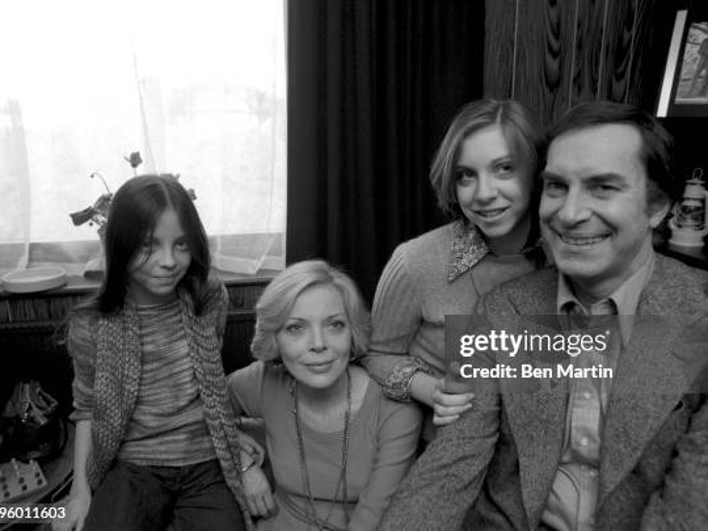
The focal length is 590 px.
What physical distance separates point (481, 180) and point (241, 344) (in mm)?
1459

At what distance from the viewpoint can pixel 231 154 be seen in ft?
7.89

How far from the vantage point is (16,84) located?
7.32ft

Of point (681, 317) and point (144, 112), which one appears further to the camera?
point (144, 112)

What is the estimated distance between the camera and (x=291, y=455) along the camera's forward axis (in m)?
1.41

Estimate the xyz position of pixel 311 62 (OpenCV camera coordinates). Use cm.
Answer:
(-17, -81, 236)

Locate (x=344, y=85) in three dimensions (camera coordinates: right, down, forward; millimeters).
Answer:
(-39, -731, 2415)

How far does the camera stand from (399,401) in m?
1.40

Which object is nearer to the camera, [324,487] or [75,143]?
[324,487]

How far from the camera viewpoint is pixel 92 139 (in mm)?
2310

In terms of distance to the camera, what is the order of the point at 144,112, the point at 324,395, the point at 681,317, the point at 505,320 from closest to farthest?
the point at 681,317 → the point at 505,320 → the point at 324,395 → the point at 144,112

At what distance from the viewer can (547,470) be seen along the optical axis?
109cm

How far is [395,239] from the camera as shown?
257cm

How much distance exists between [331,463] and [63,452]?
82 cm

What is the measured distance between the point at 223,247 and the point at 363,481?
4.52ft

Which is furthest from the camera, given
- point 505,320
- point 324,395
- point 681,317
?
point 324,395

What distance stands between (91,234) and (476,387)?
1838mm

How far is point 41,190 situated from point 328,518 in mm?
1731

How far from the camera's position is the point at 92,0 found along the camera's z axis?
7.30ft

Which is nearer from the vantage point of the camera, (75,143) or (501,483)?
(501,483)

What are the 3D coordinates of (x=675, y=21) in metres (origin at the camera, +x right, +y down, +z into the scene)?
(0.97, -0.73, 1.75)

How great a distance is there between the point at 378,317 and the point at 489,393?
1.24 ft

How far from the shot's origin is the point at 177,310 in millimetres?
1633
